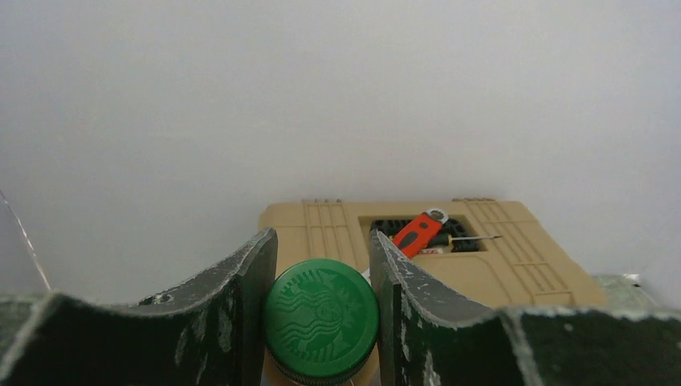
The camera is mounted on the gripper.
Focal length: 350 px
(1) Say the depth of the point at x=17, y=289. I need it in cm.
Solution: The depth is 48.4 cm.
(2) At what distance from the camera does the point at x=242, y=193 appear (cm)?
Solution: That's 51.5 cm.
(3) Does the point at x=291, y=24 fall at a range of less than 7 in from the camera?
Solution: No
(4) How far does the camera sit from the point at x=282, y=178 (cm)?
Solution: Somewhere near 51.0 cm.
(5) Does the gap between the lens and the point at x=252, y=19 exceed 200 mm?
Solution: Yes
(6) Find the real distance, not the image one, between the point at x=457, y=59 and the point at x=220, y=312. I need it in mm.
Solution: About 455 mm, straight-line.
